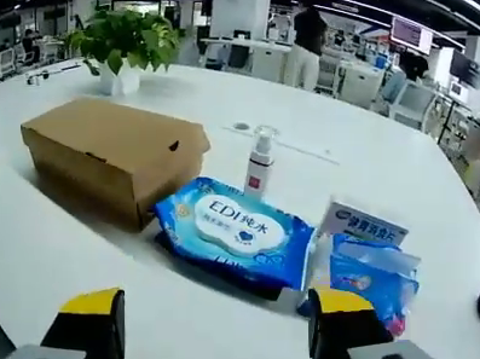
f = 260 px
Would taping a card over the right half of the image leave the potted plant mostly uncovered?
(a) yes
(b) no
a
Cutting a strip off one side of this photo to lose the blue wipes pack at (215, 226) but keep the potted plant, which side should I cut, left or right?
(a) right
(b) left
a
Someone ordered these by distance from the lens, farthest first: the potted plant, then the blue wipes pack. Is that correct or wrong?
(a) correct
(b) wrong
a
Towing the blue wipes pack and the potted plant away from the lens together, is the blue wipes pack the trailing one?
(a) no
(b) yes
b
